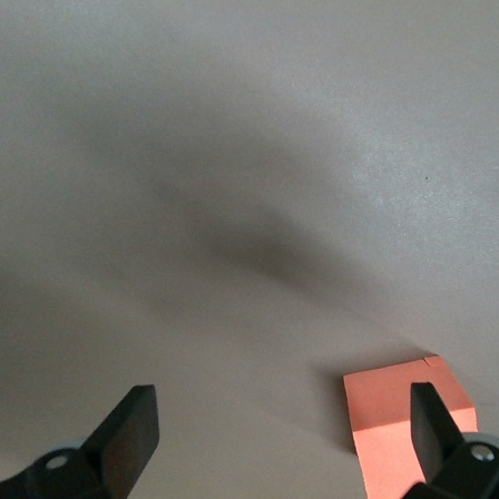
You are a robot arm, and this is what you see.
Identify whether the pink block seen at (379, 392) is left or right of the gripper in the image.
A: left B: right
B
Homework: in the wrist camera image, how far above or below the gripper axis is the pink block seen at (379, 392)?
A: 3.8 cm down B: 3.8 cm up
A
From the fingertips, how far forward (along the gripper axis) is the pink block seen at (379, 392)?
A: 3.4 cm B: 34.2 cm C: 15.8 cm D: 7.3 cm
D
